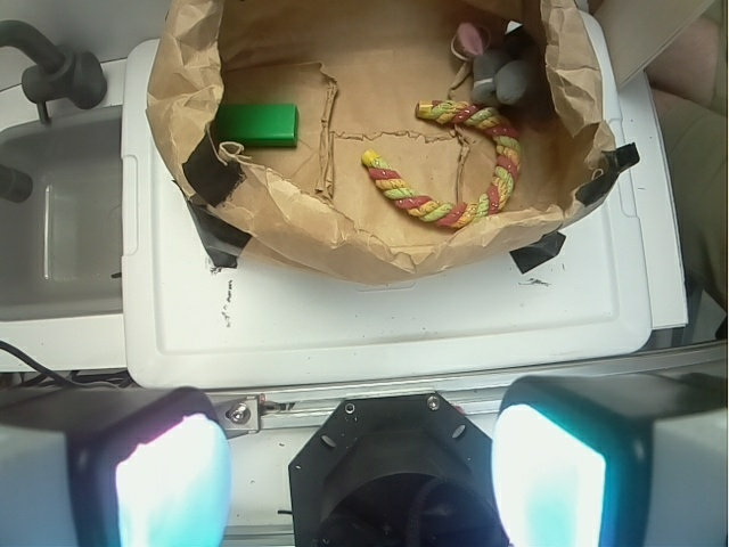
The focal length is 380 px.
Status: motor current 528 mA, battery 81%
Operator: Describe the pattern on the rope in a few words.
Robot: Twisted red, yellow and green strands
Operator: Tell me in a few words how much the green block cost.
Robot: Can't tell from the photo
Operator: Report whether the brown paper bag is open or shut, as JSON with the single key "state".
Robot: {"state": "open"}
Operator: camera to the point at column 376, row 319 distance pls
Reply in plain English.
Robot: Somewhere near 28.7 cm.
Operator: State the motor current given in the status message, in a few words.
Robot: 528 mA
